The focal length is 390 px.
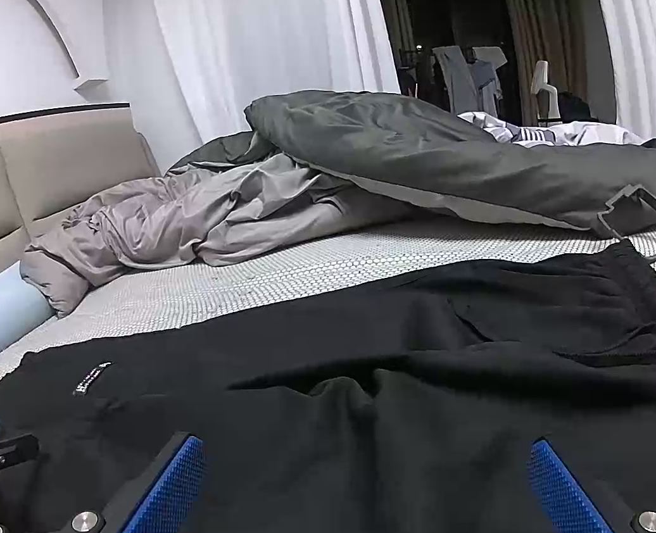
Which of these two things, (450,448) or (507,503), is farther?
(450,448)

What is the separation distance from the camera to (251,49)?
5.858ft

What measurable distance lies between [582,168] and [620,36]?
1.52 meters

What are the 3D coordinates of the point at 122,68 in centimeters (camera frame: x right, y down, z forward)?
(-139.8, -138.2, 213.3)

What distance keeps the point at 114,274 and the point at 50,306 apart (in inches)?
9.17

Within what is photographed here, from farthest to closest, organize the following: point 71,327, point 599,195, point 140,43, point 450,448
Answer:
point 140,43, point 71,327, point 599,195, point 450,448

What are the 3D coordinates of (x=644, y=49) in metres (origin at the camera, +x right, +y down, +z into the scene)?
(1.453, -1.147, 1.191)

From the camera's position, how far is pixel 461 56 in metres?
2.98

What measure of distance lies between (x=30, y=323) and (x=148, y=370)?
0.74 m

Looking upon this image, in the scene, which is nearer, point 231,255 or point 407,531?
point 407,531

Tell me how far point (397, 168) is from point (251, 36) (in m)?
1.56

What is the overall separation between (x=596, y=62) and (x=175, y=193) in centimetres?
371.2

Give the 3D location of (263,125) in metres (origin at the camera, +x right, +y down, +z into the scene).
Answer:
(-0.202, -0.435, 1.136)

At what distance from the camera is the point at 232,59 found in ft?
5.97

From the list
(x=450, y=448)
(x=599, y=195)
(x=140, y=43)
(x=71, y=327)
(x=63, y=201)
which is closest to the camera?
(x=450, y=448)

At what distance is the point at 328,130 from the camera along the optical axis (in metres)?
0.87

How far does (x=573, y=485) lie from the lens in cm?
6.9

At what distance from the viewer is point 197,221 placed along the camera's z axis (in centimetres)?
96.0

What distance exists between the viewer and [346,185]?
36.64 inches

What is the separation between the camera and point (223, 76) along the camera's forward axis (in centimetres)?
184.6

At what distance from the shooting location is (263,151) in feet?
4.30

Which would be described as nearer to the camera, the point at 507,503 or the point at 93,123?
the point at 507,503

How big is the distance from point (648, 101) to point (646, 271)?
1766 mm
